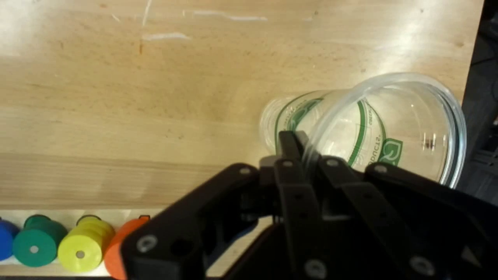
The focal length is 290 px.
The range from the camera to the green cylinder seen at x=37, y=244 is 246 millimetres.
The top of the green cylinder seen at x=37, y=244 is 33 millimetres above the table.
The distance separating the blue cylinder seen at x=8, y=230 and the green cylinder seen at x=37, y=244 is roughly 31 millimetres.
